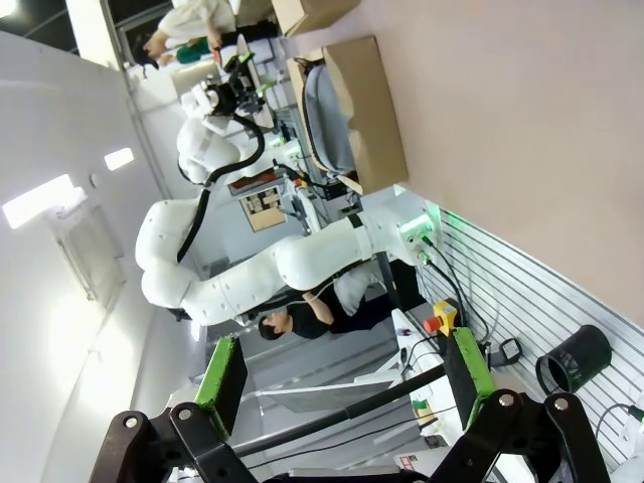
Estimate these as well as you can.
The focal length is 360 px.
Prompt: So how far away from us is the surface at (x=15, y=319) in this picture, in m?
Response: Maybe 1.583 m.

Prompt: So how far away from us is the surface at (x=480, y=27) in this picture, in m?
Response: Maybe 0.276 m.

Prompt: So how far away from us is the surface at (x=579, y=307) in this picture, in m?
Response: Maybe 0.462 m.

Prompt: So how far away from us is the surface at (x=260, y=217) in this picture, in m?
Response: Maybe 3.569 m.

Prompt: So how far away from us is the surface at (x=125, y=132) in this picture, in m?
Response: Maybe 4.777 m.

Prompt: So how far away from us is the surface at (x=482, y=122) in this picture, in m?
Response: Maybe 0.345 m.

